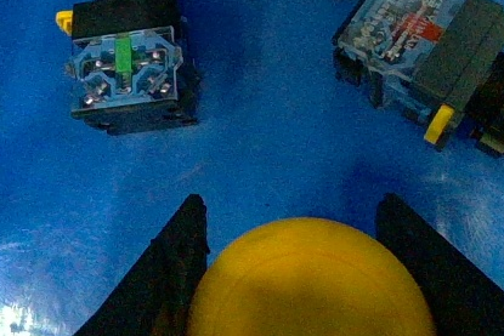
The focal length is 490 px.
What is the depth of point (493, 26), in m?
0.126
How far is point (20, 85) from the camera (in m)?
0.180
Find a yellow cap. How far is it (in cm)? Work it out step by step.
Location: (306, 303)
Opposite edges: (193, 302), (424, 302)
Apparent size = 424 - 193 = 231 px
Physical size ~ 3.5 cm
Depth = focal length * physical size / apparent size = 490 * 3.5 / 231 = 7.4 cm
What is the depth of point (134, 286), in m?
0.070
